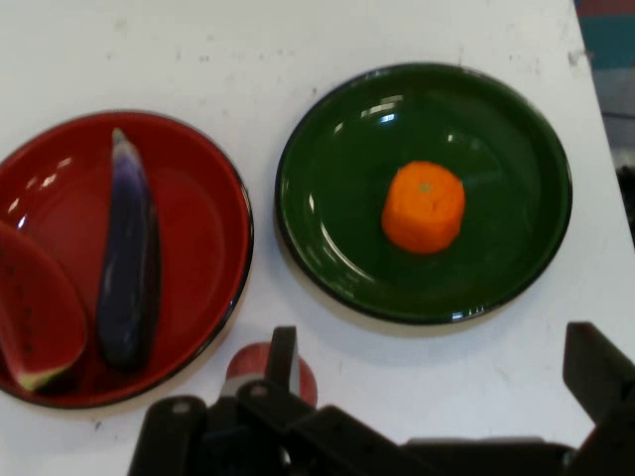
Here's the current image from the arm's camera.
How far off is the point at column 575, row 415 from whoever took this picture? The depth is 41.9 cm.
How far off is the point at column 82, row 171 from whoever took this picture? The depth is 53.3 cm.
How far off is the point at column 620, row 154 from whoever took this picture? The depth is 109.0 cm.
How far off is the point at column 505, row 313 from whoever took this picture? The depth is 45.2 cm.
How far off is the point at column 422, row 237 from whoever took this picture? The depth is 45.1 cm.
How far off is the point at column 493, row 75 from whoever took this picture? The depth is 53.7 cm.
